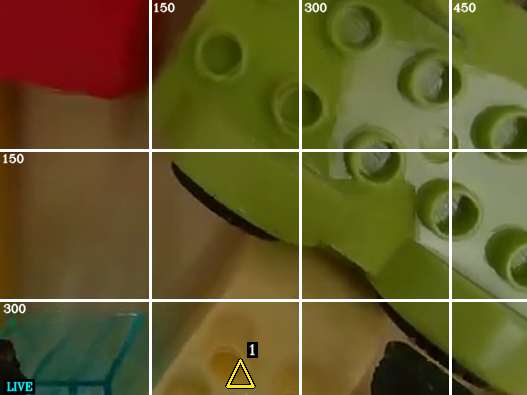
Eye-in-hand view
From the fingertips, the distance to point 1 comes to 2 centimeters.
